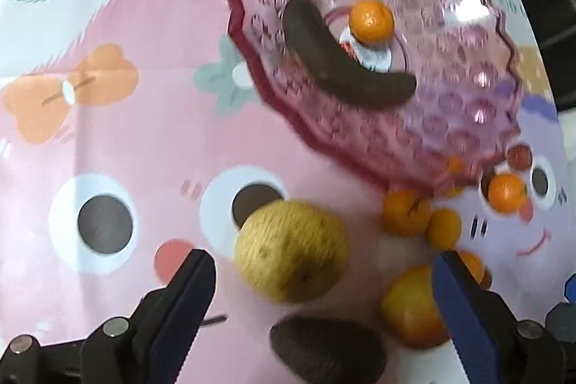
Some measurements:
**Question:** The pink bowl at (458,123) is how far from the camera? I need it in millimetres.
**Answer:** 298 millimetres

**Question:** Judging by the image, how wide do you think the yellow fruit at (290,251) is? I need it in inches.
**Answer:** 2.7 inches

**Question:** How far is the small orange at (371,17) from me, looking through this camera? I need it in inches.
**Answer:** 11.0 inches

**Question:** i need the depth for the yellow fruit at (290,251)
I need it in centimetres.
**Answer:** 19.7 centimetres

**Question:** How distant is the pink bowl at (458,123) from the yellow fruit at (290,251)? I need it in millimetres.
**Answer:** 191 millimetres

